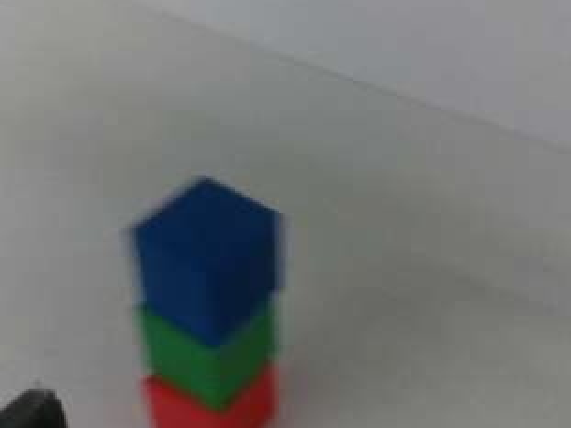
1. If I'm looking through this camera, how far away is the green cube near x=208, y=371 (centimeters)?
39.5
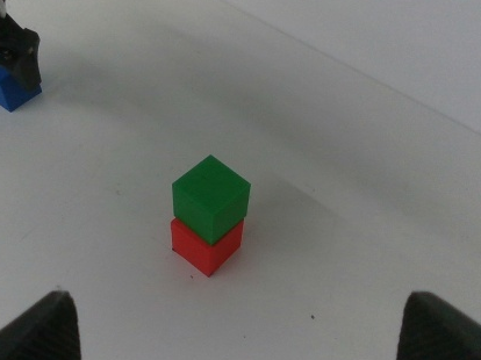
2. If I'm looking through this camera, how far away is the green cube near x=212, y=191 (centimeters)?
45.2
